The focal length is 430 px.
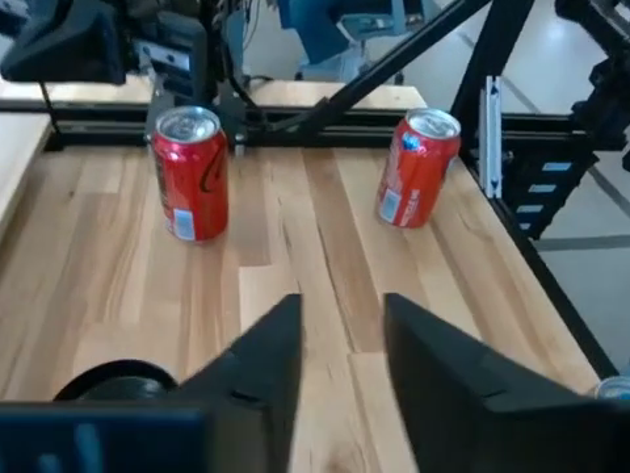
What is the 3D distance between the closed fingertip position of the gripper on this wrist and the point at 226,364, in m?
0.047

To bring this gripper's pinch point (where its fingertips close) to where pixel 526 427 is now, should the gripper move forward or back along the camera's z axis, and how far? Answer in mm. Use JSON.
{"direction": "back", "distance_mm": 60}

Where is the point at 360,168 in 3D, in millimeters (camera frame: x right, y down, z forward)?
(59, -88, 556)

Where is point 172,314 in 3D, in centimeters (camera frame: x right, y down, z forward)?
(-12.6, 6.9, 37.2)

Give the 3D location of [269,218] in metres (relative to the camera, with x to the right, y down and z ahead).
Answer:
(-0.050, -0.019, 0.472)

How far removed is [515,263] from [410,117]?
0.199 meters

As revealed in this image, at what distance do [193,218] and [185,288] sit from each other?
0.066 metres

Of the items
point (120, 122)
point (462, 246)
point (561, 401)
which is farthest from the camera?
point (120, 122)

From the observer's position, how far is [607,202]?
1.892 m

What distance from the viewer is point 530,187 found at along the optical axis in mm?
681

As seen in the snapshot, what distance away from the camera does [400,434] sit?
1.062 feet

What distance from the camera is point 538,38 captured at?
2822mm

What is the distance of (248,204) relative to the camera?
1.585 ft

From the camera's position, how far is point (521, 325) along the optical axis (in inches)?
16.18

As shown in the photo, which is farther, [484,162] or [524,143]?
[524,143]

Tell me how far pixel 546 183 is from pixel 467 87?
236mm

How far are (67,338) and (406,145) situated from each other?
34.6 cm

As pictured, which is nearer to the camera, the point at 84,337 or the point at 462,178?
the point at 84,337

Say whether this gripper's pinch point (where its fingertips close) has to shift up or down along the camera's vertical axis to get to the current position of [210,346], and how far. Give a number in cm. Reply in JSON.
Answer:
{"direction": "down", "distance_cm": 7.2}

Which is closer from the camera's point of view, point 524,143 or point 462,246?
point 462,246

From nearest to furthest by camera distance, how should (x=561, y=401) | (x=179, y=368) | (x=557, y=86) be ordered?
(x=561, y=401) → (x=179, y=368) → (x=557, y=86)

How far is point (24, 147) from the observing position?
1.432 feet

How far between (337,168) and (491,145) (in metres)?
0.199

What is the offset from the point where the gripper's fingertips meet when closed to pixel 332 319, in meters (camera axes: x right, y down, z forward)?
(0.008, 0.056, 0.280)

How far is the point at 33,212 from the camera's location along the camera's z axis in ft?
1.423

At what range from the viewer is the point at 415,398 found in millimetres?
84

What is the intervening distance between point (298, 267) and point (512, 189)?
0.427 m
